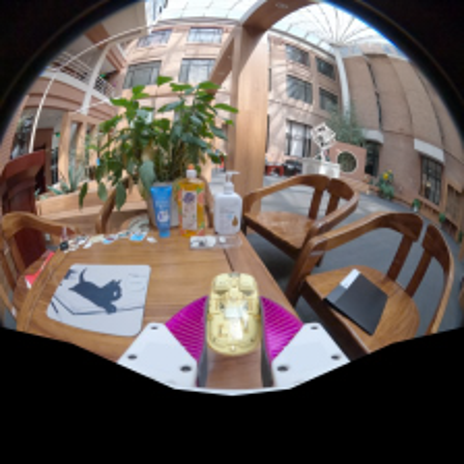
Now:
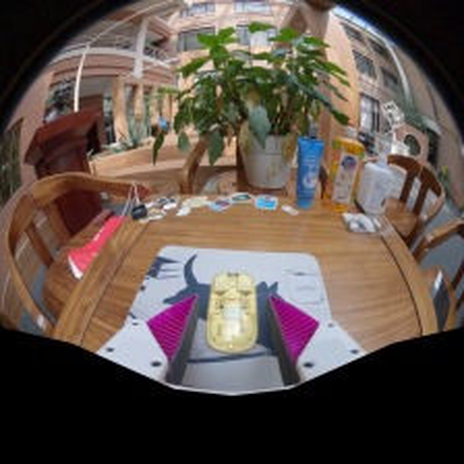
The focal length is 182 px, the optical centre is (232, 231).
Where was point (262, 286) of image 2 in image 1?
[112, 282]
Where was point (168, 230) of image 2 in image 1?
[77, 256]
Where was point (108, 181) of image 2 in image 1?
[48, 223]
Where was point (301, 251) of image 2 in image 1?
[144, 264]
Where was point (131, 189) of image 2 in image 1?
[62, 230]
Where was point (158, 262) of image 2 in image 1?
[69, 272]
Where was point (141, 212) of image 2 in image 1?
[65, 246]
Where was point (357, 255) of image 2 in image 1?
[187, 264]
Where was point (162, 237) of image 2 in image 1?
[73, 260]
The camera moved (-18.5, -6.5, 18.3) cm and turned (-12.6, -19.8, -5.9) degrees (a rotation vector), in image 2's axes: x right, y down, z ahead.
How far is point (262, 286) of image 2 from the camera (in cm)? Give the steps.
Same point in image 1: (112, 282)
Lens distortion: too large to triangulate
Estimated depth ≈ 23.5 cm
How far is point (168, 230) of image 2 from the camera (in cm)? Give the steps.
Same point in image 1: (77, 256)
Lens distortion: too large to triangulate
Estimated depth ≈ 34.5 cm
